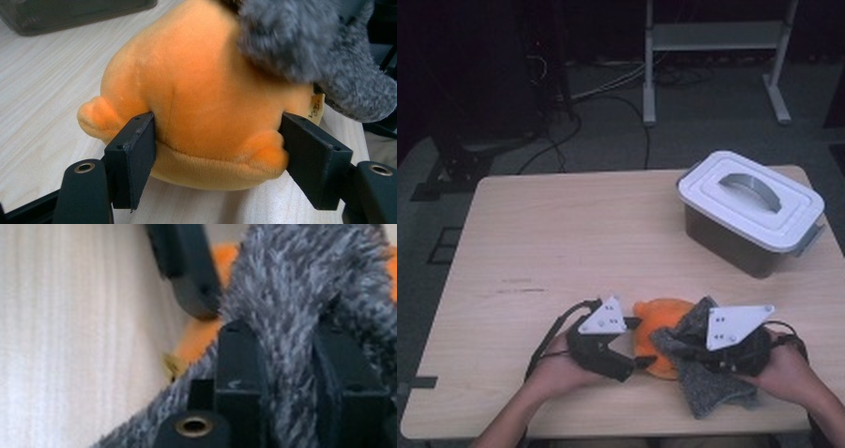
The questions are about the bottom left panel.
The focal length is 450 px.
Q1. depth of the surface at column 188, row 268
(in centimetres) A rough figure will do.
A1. 14 cm

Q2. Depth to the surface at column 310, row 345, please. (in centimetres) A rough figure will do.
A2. 9 cm

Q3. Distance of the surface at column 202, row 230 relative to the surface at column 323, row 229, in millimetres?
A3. 50 mm

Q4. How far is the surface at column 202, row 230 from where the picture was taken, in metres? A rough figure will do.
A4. 0.14 m

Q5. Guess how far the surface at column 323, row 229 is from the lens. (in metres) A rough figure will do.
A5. 0.10 m

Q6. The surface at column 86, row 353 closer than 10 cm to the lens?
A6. no

